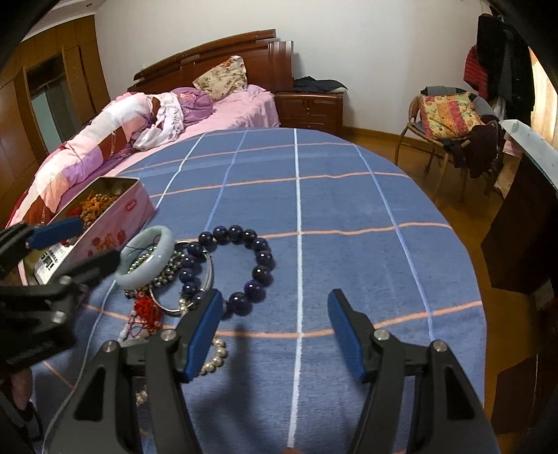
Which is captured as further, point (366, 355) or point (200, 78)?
point (200, 78)

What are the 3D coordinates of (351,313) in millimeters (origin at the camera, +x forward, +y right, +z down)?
(89, 36, 34)

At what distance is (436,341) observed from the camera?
61 mm

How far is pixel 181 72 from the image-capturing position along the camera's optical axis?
1493 millimetres

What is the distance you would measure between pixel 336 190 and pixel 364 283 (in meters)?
0.115

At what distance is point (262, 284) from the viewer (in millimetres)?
154

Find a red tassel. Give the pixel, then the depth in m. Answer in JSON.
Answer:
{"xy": [146, 310], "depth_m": 0.143}

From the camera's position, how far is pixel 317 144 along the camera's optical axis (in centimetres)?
30.0

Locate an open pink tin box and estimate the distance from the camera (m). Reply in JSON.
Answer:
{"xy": [115, 223], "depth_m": 0.192}

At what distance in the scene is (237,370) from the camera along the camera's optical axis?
11.6 centimetres

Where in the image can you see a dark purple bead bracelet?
(258, 269)

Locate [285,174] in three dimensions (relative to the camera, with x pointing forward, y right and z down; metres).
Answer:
(0.255, 0.017, -0.078)

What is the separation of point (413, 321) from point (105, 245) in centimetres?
29.0

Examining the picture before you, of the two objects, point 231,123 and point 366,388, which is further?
point 231,123

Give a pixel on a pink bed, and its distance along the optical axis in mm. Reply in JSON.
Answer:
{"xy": [241, 108], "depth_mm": 1185}

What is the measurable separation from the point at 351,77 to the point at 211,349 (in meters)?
2.104

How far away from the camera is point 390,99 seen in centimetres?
142.3

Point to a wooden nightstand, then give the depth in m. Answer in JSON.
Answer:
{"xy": [310, 108], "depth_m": 1.404}

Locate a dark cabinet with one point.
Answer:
[515, 217]

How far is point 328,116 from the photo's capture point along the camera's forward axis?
4.615 ft

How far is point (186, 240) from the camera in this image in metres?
0.202

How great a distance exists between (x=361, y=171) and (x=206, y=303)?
229 mm
